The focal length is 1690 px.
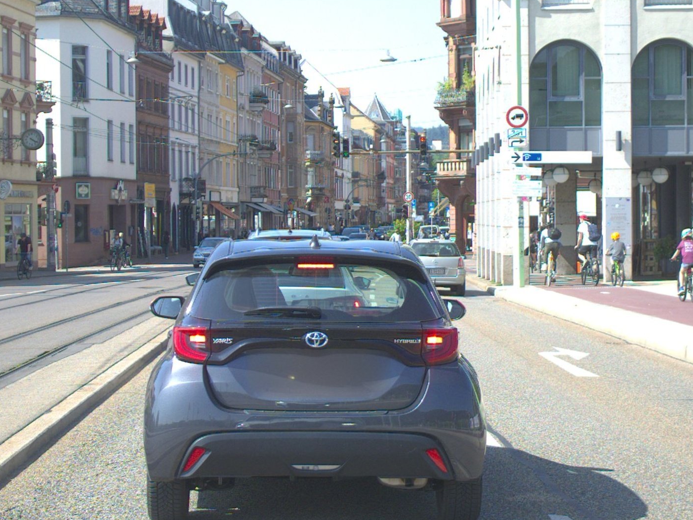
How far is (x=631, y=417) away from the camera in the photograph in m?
14.3

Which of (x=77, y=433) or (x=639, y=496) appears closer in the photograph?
(x=639, y=496)

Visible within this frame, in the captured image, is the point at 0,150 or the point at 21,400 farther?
the point at 0,150

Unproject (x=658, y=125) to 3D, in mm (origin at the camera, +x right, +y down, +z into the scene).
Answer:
(8721, -3731, 47464)

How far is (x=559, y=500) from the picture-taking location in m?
9.79

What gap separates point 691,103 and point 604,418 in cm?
3443

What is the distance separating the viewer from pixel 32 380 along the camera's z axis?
16705 millimetres

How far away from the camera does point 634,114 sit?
47.2 m

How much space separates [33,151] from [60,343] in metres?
52.6

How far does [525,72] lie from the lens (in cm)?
4733

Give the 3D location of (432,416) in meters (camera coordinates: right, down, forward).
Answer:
(0.42, 0.76, 8.30)

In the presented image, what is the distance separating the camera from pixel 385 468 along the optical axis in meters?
8.28

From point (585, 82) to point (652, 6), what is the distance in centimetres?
277

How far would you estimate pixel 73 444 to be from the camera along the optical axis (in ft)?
39.1

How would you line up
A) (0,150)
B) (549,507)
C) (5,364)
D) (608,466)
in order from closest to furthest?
(549,507) → (608,466) → (5,364) → (0,150)

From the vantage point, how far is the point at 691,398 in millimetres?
16195

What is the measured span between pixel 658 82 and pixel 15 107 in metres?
33.0

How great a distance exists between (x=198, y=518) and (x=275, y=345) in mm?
1007

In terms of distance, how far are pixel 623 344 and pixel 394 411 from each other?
640 inches

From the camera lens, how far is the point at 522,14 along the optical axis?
4728 cm

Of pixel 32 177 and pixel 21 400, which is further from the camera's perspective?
pixel 32 177

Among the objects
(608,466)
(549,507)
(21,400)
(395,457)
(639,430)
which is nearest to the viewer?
(395,457)

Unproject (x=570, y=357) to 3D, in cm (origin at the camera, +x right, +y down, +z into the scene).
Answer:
(280, 121, 2123)
